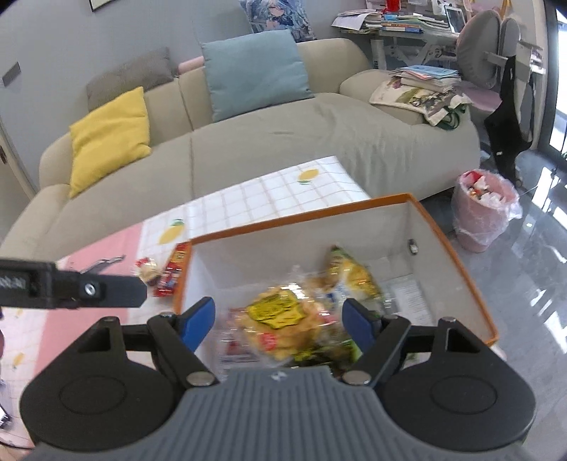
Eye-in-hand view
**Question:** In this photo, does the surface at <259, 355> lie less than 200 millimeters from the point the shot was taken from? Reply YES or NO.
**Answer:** NO

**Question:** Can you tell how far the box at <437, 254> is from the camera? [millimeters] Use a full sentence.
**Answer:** The z-distance from the camera to the box at <437, 254> is 262 millimeters.

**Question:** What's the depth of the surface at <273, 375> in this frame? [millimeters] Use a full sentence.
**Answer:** The surface at <273, 375> has a depth from the camera of 58 millimeters.

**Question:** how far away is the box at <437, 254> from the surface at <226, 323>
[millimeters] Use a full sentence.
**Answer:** As the crow flies, the surface at <226, 323> to the box at <437, 254> is 286 millimeters.

